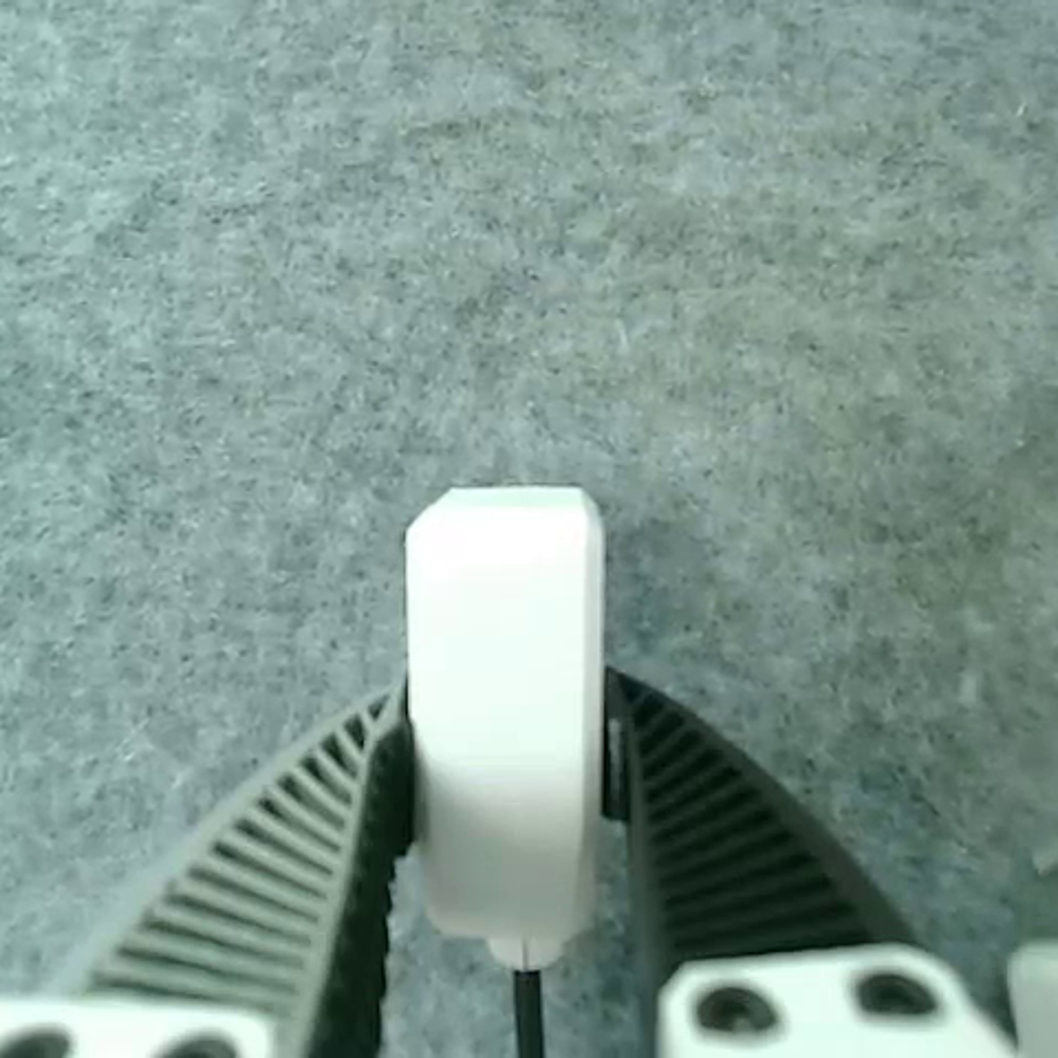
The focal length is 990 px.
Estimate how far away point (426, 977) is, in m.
0.15
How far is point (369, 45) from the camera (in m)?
0.22
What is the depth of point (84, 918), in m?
0.16
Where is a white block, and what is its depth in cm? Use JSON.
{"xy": [503, 560], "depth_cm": 11.2}
